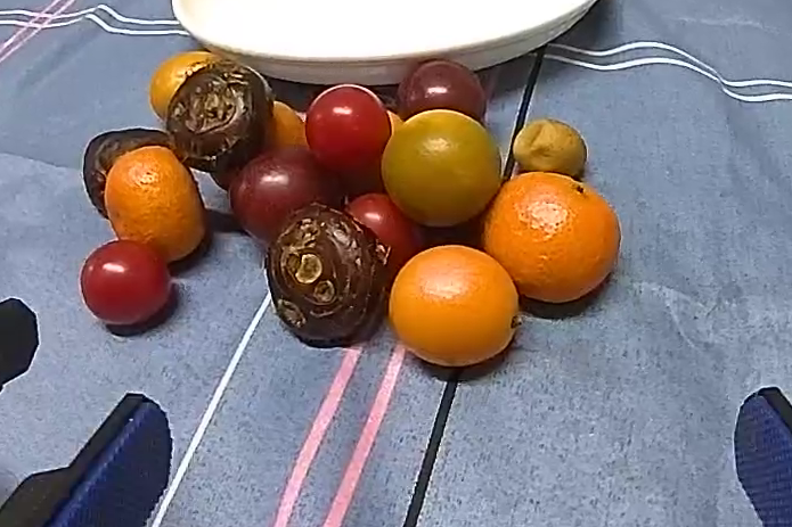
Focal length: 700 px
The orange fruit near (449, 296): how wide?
0.038 meters

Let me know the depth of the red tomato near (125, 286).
0.217 meters

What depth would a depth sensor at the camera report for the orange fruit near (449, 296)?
0.203 meters

